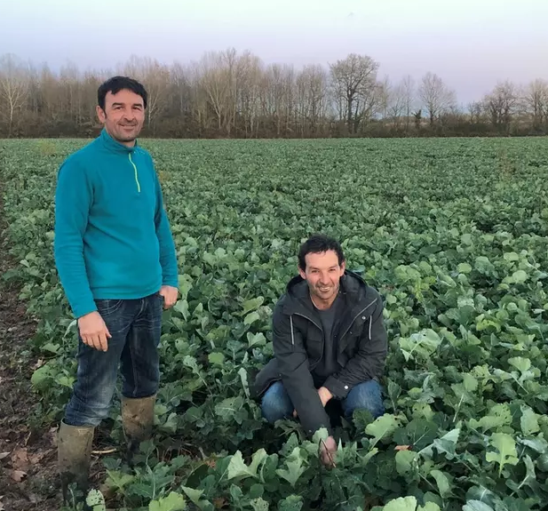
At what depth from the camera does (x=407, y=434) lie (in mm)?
2718

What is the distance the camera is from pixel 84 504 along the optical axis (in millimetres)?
2893

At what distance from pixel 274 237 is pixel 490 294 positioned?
3389mm

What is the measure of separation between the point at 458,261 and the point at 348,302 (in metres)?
3.77

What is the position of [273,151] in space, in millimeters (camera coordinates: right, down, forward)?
(-54, -5778, 29798)

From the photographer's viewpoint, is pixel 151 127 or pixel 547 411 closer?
pixel 547 411

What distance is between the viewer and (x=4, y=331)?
5564 mm

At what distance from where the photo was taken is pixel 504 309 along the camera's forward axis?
4.48 meters

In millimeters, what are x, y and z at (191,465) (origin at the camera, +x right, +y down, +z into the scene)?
(-483, 1225, 3129)

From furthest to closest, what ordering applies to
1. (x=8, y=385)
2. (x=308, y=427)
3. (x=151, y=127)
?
(x=151, y=127)
(x=8, y=385)
(x=308, y=427)

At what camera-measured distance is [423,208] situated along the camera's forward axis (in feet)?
35.3

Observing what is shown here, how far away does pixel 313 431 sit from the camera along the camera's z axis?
302cm

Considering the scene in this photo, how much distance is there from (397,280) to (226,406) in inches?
114

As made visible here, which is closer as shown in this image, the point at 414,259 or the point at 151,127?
the point at 414,259

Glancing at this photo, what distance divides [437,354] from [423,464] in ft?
4.68

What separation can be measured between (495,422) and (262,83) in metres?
79.3

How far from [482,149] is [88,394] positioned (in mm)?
28969

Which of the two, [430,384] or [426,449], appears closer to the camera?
[426,449]

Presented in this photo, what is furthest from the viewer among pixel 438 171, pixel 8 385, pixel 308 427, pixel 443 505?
pixel 438 171

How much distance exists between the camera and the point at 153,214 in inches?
112

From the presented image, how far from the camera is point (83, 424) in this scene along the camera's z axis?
2815 mm

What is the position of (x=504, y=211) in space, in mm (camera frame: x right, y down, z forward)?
(4288, -826, 10019)

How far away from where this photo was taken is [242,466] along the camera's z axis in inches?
102
